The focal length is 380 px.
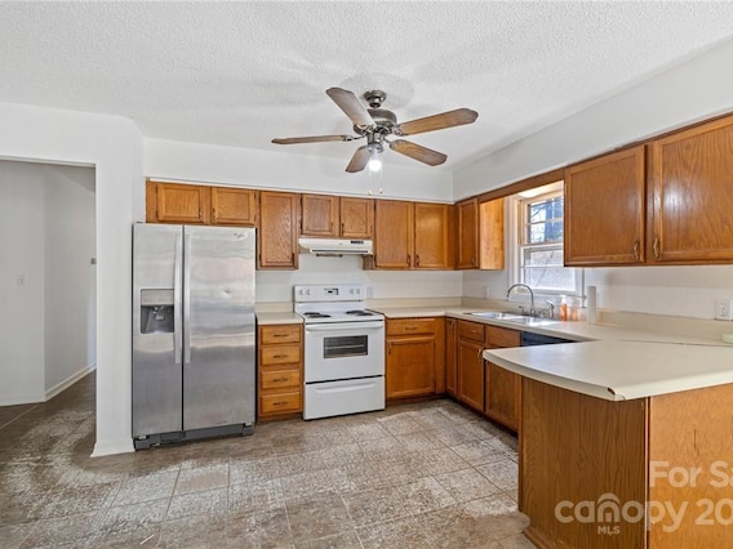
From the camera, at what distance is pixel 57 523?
1.97 metres

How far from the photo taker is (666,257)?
214 centimetres

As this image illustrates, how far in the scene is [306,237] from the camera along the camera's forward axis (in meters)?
3.76

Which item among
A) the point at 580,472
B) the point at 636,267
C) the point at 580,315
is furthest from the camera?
the point at 580,315

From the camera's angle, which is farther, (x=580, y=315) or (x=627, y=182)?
(x=580, y=315)

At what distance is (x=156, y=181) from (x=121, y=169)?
49cm

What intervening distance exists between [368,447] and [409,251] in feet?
6.87

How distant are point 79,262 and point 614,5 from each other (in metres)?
5.48

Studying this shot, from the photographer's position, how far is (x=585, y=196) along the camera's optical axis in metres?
2.65

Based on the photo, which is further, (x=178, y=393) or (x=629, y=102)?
(x=178, y=393)

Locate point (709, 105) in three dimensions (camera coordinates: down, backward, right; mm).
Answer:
(-876, -1946, 1767)

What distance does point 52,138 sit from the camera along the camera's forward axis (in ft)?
8.81

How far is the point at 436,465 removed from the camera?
8.40 ft

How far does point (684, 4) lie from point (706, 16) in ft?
0.56

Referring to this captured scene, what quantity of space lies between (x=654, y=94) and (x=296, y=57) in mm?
2073

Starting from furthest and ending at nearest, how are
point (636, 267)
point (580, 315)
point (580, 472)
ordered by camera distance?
1. point (580, 315)
2. point (636, 267)
3. point (580, 472)

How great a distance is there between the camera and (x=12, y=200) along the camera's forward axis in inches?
145

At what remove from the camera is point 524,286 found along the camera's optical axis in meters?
3.66

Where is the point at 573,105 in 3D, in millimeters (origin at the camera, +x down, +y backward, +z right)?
(-1174, -2612, 1432)

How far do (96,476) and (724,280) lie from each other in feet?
13.1

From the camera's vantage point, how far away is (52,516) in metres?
2.03

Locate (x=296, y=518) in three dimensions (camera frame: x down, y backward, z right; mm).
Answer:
(1305, -2023, -375)

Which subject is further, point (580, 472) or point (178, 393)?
point (178, 393)
